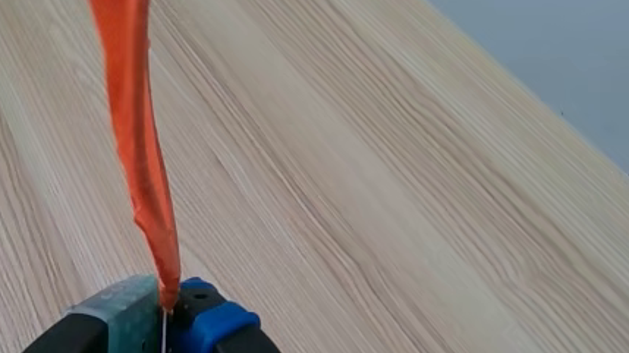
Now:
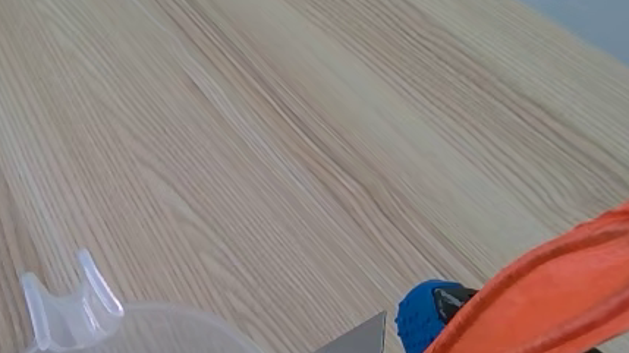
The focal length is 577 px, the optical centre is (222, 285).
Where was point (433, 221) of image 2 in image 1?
[410, 296]
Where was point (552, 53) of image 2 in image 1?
[524, 126]
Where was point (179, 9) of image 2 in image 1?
[202, 78]
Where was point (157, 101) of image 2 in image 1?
[188, 179]
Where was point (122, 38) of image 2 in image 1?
[154, 111]
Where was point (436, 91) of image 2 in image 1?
[421, 167]
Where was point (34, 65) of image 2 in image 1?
[82, 140]
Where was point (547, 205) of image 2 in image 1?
[503, 280]
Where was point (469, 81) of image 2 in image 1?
[451, 156]
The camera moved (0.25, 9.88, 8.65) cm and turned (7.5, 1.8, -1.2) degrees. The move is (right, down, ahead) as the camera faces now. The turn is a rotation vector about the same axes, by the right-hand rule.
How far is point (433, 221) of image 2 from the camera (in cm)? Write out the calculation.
Same point in image 1: (410, 296)
Lens distortion: small
Corrected for the turn = (410, 296) rotated by (-7.5, -1.8, 1.2) degrees = (391, 375)
Parallax in y = 375 - 221 = 154 px
Pixels from centre = 375 - 285 = 90 px
Depth = (focal length × move down - pixels from centre × move ahead) / parallax = (577 × 9.88 - 90 × 8.65) / 154 = (5700.76 - 778.5) / 154 = 4922.26 / 154 = 32.0 cm
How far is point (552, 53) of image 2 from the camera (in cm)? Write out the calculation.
Same point in image 1: (524, 126)
Lens distortion: small
Corrected for the turn = (524, 126) rotated by (-7.5, -1.8, 1.2) degrees = (496, 213)
Parallax in y = 213 - 53 = 160 px
Pixels from centre = 213 - 285 = -72 px
Depth = (focal length × move down - pixels from centre × move ahead) / parallax = (577 × 9.88 - (-72) × 8.65) / 160 = (5700.76 - (-622.8)) / 160 = 6323.56 / 160 = 39.5 cm
